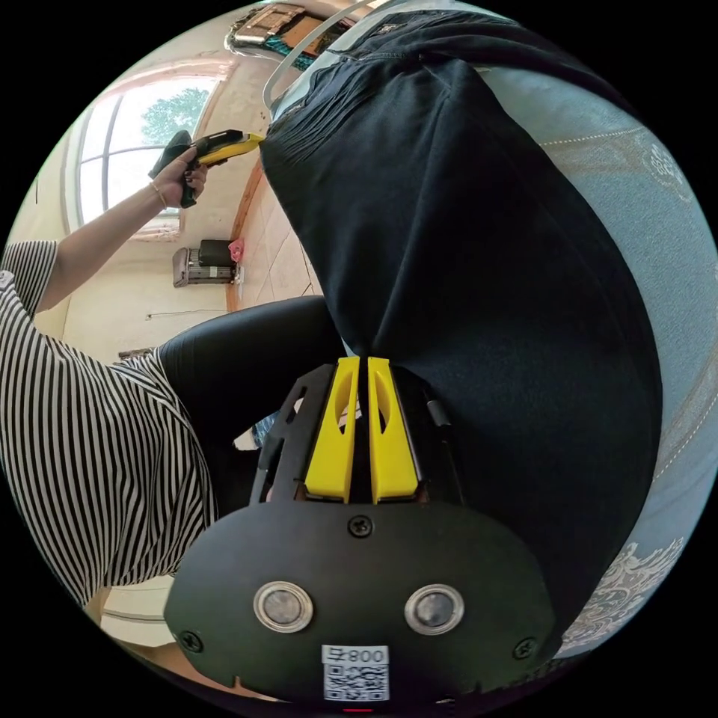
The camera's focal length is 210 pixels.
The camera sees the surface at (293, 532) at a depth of 42 millimetres.
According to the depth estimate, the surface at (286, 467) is 64 millimetres from the camera.
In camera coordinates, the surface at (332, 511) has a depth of 48 millimetres.
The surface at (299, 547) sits 40 millimetres from the camera.
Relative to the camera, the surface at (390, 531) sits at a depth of 44 millimetres.
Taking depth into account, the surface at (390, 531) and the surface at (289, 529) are 26 millimetres apart.
